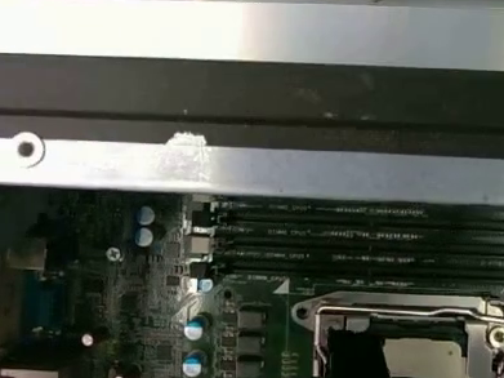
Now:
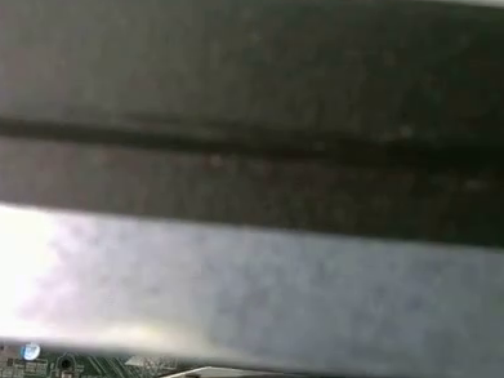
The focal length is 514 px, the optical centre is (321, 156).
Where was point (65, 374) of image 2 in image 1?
[228, 302]
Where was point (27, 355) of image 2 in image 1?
[202, 288]
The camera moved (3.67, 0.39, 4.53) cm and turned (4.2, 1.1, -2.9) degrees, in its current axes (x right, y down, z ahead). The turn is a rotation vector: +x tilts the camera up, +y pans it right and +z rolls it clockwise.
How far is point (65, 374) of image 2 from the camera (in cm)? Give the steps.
Same point in image 1: (228, 302)
Lens distortion: small
With the camera's turn undone = (228, 302) rotated by (-4.2, -1.1, 2.9) degrees = (207, 339)
Parallax in x = 207 − 65 = 142 px
Pixels from centre = 207 − 321 = -114 px
Depth = (focal length × move right − pixels from centre × move ahead) / parallax = (514 × 3.67 − (-114) × 4.53) / 142 = (1886.38 − (-516.42)) / 142 = 2402.8 / 142 = 16.9 cm
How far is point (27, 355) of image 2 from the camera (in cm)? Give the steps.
Same point in image 1: (202, 288)
Lens distortion: small
With the camera's turn undone = (202, 288) rotated by (-4.2, -1.1, 2.9) degrees = (181, 323)
Parallax in x = 181 − 27 = 154 px
Pixels from centre = 181 − 321 = -140 px
Depth = (focal length × move right − pixels from centre × move ahead) / parallax = (514 × 3.67 − (-140) × 4.53) / 154 = (1886.38 − (-634.2)) / 154 = 2520.58 / 154 = 16.4 cm
